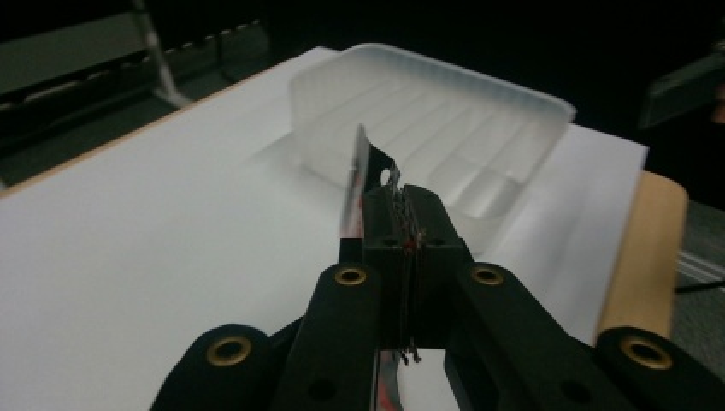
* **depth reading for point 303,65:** 57.8 cm
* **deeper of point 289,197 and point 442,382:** point 289,197
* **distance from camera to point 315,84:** 37.5 cm
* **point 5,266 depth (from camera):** 30.0 cm
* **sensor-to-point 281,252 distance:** 31.4 cm
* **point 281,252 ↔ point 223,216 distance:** 7.3 cm
